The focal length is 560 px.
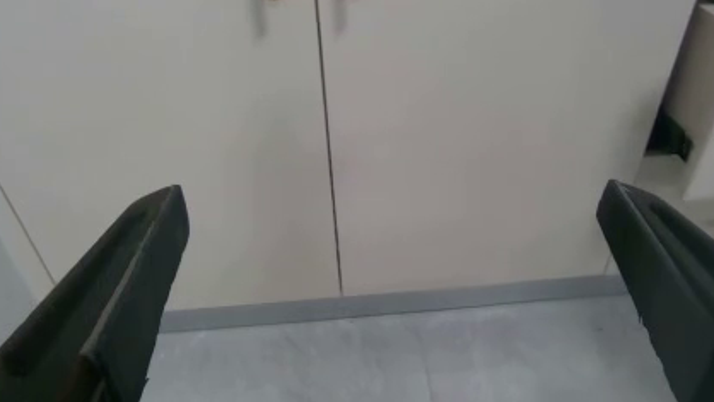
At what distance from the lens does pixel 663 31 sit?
2.117 ft

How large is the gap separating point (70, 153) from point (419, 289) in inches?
21.36

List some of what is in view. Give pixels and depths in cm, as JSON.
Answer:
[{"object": "cabinet doors", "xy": [308, 67], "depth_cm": 62.6}]

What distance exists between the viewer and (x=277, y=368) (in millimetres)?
926

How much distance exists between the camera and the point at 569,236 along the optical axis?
2.805ft

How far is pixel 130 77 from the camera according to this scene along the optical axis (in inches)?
23.93

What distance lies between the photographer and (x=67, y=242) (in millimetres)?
740

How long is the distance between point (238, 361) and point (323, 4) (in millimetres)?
616

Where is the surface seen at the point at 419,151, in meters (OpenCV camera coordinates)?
(0.080, -0.063, 0.718)

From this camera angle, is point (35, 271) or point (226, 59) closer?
point (226, 59)

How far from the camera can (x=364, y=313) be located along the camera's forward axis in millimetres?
995

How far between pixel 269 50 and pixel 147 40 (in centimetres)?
12.5

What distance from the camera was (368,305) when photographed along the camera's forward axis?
3.267ft

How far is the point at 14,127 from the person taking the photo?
2.051 feet

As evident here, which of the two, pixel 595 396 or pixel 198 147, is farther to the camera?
pixel 595 396

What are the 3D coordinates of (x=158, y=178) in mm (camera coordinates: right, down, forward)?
(-248, -28, 697)

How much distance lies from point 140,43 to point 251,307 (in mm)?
519
